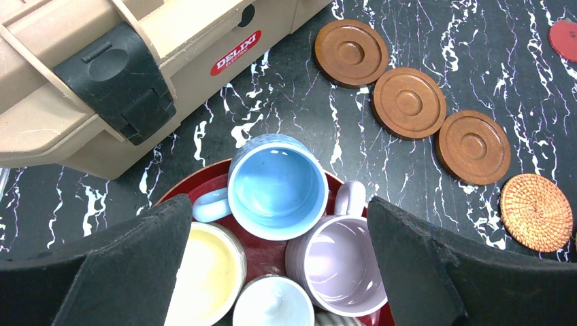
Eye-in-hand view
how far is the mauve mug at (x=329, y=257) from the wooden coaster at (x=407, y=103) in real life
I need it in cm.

24.4cm

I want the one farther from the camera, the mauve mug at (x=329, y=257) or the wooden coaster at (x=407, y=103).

the wooden coaster

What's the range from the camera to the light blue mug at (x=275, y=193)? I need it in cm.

33.1cm

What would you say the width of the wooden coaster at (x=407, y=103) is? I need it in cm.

10.7cm

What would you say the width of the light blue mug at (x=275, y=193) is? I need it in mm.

91mm

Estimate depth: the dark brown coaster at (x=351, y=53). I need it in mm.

425mm

